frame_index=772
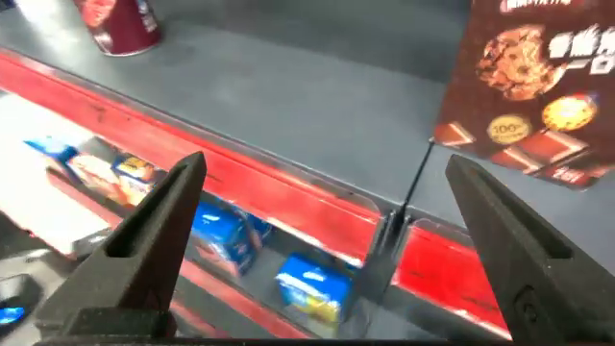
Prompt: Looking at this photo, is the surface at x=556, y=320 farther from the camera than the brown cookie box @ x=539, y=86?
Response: nope

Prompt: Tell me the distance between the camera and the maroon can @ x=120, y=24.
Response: The maroon can @ x=120, y=24 has a depth from the camera of 29.7 centimetres.

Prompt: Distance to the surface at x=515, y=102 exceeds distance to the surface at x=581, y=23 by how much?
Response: The distance from the camera to the surface at x=515, y=102 exceeds that to the surface at x=581, y=23 by 3.5 centimetres.

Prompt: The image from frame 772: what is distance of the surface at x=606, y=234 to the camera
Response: The surface at x=606, y=234 lies at roughly 16.9 centimetres from the camera.

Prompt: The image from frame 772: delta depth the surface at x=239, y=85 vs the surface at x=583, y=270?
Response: The distance from the camera to the surface at x=239, y=85 minus the distance to the surface at x=583, y=270 comes out to 20.7 centimetres.

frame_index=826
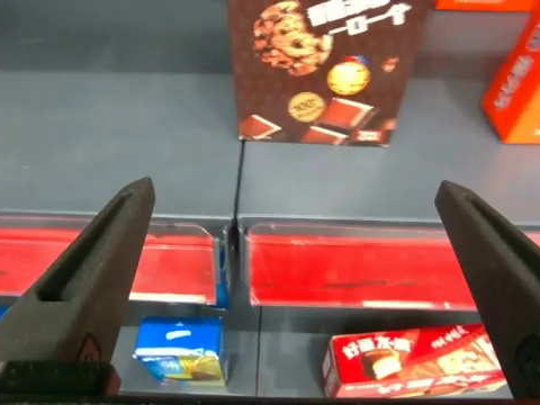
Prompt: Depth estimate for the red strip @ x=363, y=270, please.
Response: The distance between the lens and the red strip @ x=363, y=270 is 19.5 centimetres.

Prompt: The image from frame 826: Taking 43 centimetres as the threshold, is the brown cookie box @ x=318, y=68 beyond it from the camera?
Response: nope

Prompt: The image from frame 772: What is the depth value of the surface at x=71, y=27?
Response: The picture puts the surface at x=71, y=27 at a depth of 37.5 centimetres.

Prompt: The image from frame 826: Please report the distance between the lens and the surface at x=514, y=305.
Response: The surface at x=514, y=305 lies at roughly 8.4 centimetres from the camera.

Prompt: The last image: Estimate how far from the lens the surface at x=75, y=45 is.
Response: From where the picture was taken, the surface at x=75, y=45 is about 30.5 centimetres away.

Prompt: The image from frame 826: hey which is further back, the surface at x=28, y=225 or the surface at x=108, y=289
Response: For the surface at x=28, y=225 versus the surface at x=108, y=289, the deeper object is the surface at x=28, y=225.

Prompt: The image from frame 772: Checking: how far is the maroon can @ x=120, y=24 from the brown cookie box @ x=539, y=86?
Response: A straight line from the maroon can @ x=120, y=24 to the brown cookie box @ x=539, y=86 would be 34.0 centimetres long.

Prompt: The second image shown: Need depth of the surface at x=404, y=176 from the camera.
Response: The distance between the camera and the surface at x=404, y=176 comes out to 21.7 centimetres.

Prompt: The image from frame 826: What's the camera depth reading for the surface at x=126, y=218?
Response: The camera sees the surface at x=126, y=218 at a depth of 10.0 centimetres.

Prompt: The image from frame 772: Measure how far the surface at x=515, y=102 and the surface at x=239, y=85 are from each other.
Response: distance from the surface at x=515, y=102 to the surface at x=239, y=85 is roughly 20.9 centimetres

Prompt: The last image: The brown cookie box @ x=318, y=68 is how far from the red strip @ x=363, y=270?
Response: The red strip @ x=363, y=270 and the brown cookie box @ x=318, y=68 are 10.9 centimetres apart.

